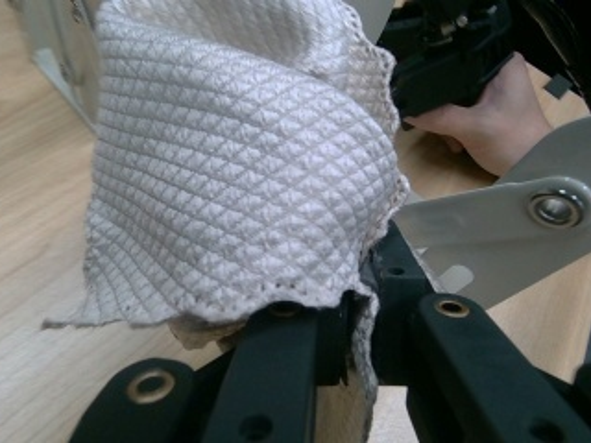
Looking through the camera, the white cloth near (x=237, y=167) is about 7.8 cm away.
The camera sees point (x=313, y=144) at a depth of 7.7 cm.
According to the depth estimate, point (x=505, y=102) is 25.8 cm from the camera.
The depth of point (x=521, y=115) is 26.3 cm.
